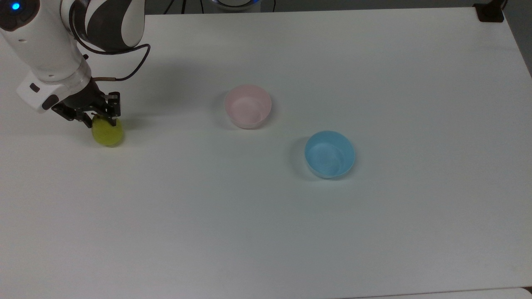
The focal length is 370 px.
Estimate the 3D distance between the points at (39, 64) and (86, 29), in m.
0.094
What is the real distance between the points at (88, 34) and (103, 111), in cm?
22.5
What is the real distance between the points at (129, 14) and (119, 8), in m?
0.017
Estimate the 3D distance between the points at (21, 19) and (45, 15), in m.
0.031
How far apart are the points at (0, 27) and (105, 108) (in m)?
0.284
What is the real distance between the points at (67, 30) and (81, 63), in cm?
5.9
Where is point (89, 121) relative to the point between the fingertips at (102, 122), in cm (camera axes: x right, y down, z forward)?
-2.6, -0.1, -0.7
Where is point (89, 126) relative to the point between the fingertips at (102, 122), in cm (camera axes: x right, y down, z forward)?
-2.4, 0.9, -1.4
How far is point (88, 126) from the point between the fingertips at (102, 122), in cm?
3.0
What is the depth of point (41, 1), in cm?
55.6
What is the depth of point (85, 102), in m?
0.730
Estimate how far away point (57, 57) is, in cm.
60.4
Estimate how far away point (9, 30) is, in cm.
54.1
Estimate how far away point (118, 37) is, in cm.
60.6
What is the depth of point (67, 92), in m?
0.671
